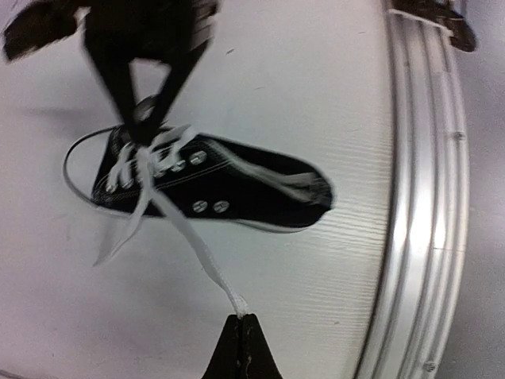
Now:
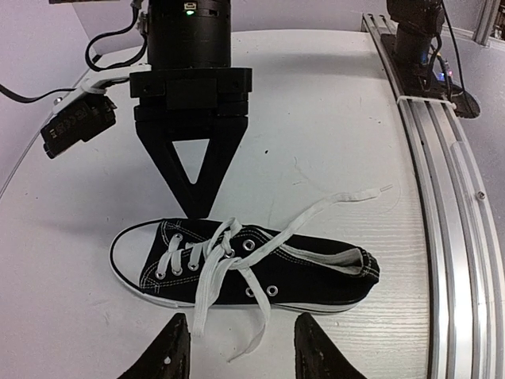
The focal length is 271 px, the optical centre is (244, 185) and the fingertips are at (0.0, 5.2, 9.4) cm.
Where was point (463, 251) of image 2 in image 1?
[429, 189]
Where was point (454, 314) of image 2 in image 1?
[408, 255]
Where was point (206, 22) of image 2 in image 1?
out of view
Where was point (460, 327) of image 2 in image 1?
[412, 269]
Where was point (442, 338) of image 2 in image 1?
[393, 275]
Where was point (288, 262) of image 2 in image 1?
[238, 179]
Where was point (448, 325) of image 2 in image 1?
[401, 264]
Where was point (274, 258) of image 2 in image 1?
[224, 173]
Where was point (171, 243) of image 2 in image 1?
[121, 154]
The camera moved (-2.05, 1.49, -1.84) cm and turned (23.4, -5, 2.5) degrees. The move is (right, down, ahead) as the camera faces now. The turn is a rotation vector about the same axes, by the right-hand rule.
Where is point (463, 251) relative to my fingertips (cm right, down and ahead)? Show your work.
Match in image 1: (429, 189)
Lens distortion: too large to triangulate
Depth by eye ≈ 20.6 cm
Right of the camera ≈ 22.0 cm
Down from the camera ≈ 6.6 cm
Offset = (right, down, depth) − fingertips = (22.0, 6.6, 20.6) − (0.0, 5.2, 9.4) = (22.0, 1.4, 11.2) cm
Between the fingers? no
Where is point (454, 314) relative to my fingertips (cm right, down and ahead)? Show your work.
Match in image 1: (408, 255)
Lens distortion: too large to triangulate
Depth by eye ≈ 17.7 cm
Right of the camera ≈ 19.2 cm
Down from the camera ≈ 11.8 cm
Offset = (right, down, depth) − fingertips = (19.2, 11.8, 17.7) − (0.0, 5.2, 9.4) = (19.2, 6.6, 8.3) cm
Between the fingers? no
